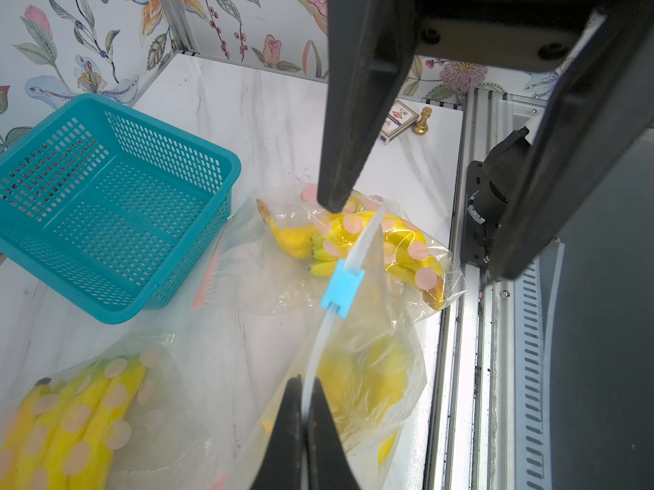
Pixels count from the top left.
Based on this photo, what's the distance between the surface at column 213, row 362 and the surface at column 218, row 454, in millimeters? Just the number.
100

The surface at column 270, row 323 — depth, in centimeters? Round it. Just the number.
40

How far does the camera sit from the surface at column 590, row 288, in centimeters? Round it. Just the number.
45

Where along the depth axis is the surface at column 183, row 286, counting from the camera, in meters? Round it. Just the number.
0.42

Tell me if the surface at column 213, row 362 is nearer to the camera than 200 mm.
No.

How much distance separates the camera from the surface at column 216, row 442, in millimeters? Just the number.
337

